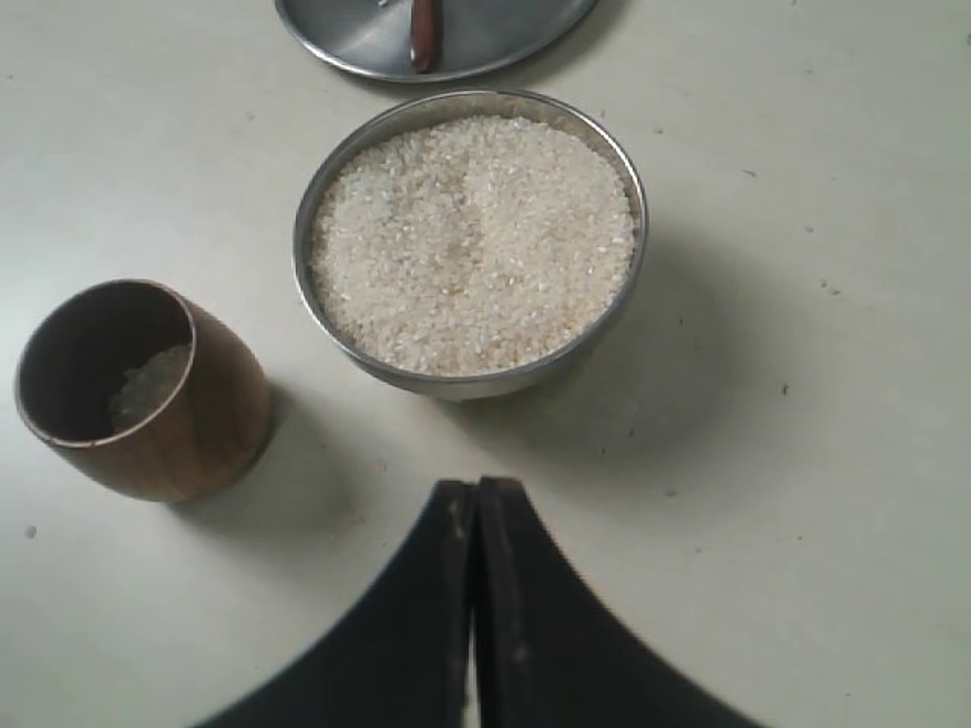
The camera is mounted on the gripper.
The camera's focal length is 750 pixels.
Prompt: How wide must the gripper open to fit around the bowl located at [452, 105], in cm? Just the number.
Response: 13.5

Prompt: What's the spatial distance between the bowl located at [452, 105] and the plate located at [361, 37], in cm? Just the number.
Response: 13.3

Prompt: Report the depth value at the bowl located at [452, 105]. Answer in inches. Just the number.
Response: 12.8

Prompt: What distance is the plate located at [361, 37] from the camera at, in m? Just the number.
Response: 0.424

